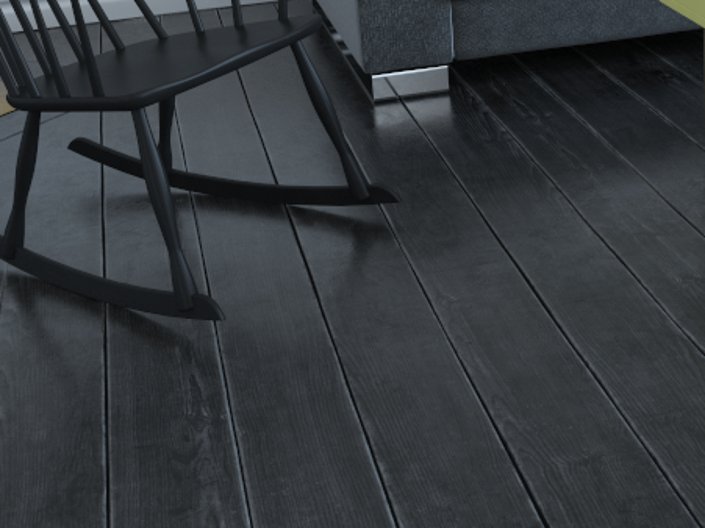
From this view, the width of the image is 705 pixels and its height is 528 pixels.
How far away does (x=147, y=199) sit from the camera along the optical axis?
9.37 feet

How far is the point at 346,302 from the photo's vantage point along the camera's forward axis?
2.35m

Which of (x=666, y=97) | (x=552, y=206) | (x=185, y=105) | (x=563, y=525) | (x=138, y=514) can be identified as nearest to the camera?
(x=563, y=525)

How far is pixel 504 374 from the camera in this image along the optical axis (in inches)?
82.0

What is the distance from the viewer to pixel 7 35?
234 centimetres

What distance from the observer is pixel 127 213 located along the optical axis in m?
2.80

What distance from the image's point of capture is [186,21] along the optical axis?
4149 mm

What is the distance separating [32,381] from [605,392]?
2.86ft

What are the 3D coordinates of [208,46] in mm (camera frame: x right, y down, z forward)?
(-260, -393, 2495)

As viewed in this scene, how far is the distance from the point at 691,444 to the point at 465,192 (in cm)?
97

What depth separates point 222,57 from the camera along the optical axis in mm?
2331

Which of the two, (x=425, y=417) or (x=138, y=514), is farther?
(x=425, y=417)

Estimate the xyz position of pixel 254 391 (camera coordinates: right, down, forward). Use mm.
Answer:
(-142, 183, 2120)

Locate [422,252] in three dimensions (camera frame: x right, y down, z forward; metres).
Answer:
(0.13, -0.02, 2.50)

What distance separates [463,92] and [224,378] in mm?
1319

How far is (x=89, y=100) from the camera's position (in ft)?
7.37

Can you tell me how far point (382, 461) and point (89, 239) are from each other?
100 centimetres

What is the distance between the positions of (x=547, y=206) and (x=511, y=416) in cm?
74

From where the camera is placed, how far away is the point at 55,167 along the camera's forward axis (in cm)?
308

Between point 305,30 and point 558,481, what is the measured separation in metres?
1.02

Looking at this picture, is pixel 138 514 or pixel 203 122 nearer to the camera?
pixel 138 514

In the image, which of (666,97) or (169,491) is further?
(666,97)

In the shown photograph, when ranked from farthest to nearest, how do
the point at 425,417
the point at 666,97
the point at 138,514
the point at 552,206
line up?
the point at 666,97, the point at 552,206, the point at 425,417, the point at 138,514
